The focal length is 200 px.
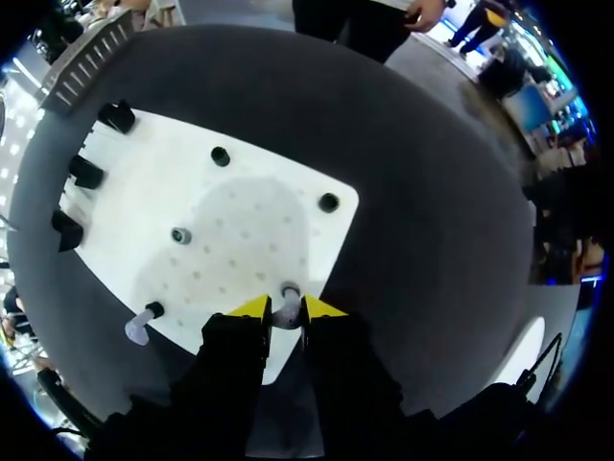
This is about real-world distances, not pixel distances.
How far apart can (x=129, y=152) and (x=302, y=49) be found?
0.671ft

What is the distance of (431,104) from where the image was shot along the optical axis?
16.4 cm

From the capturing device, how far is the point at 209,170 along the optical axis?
132 mm

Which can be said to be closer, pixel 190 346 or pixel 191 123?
pixel 190 346

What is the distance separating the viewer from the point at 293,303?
10.0cm

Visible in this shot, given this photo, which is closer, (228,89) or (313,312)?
(313,312)

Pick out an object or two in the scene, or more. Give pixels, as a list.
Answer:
- pale earbud [285,305]

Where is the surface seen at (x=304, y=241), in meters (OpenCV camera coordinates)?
(0.006, 0.011, 0.130)

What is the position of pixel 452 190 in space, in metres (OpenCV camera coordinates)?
(0.150, -0.032, 0.150)

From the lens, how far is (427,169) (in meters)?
0.151

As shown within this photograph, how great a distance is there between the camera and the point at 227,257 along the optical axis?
125 mm

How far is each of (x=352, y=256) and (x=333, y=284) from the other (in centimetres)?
2.3

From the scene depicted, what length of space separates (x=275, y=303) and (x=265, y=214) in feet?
0.189

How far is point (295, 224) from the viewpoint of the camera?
13.1 cm

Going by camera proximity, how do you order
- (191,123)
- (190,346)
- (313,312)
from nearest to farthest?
(313,312), (190,346), (191,123)

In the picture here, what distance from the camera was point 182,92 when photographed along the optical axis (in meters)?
0.144

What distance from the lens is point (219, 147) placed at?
0.122m

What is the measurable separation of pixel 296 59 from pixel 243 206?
165mm
